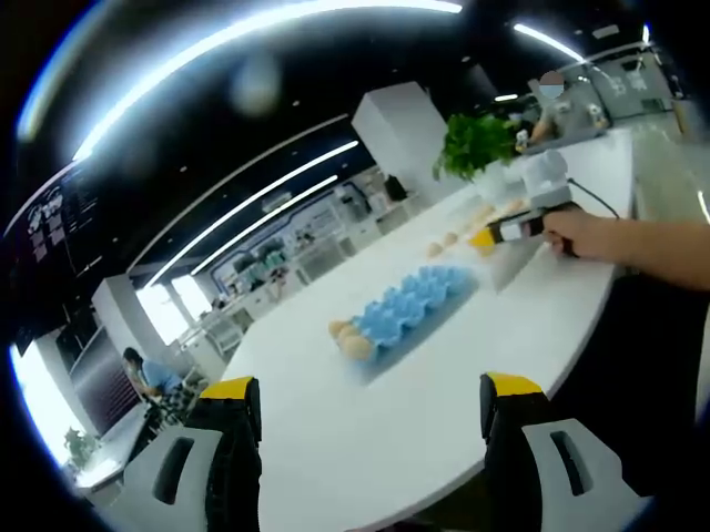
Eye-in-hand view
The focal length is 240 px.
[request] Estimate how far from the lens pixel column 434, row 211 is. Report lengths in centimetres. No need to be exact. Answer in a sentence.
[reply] From the viewpoint of this photo, pixel column 434, row 211 is 117 cm away.
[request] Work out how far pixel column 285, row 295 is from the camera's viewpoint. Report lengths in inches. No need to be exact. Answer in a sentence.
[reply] Pixel column 285, row 295 lies at roughly 107 in from the camera.
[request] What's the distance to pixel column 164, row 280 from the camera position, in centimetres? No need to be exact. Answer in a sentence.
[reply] Looking through the camera, pixel column 164, row 280 is about 403 cm away.
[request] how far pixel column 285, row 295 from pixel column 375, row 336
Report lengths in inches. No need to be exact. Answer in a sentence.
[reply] The direct distance between pixel column 285, row 295 and pixel column 375, row 336 works out to 101 in.
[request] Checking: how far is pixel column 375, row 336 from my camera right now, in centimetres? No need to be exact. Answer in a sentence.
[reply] Pixel column 375, row 336 lies at roughly 34 cm from the camera.
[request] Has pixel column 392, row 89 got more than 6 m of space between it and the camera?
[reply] no
